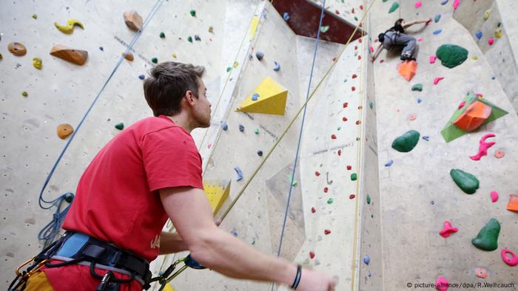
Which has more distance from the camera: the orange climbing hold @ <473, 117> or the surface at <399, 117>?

Probably the surface at <399, 117>.

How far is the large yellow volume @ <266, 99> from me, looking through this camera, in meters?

I'd say 3.99 meters.

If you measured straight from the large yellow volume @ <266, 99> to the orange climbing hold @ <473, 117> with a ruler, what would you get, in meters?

roughly 2.22 meters

